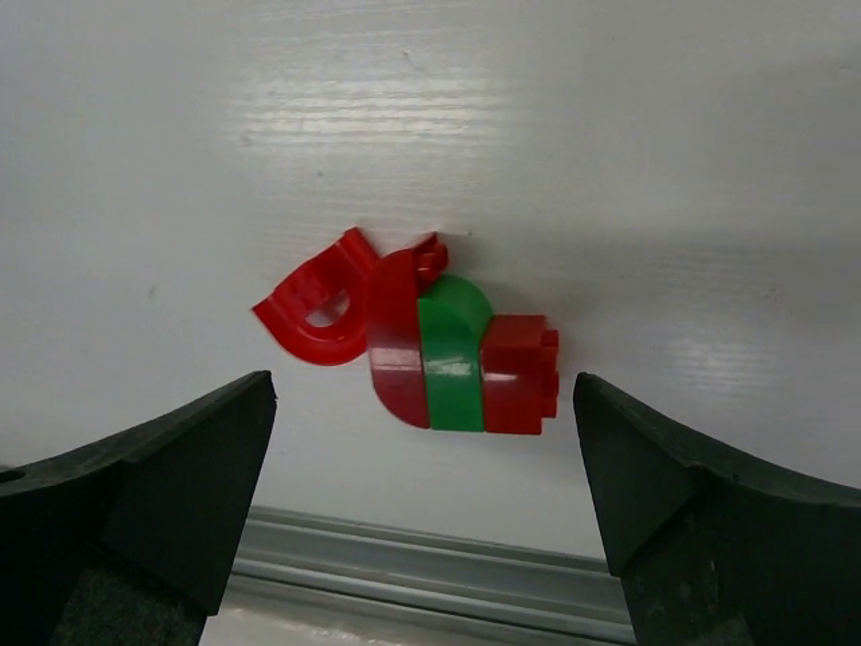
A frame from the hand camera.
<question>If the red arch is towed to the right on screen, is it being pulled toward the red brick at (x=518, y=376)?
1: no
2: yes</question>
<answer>2</answer>
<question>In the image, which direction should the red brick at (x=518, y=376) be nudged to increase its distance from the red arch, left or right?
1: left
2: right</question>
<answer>2</answer>
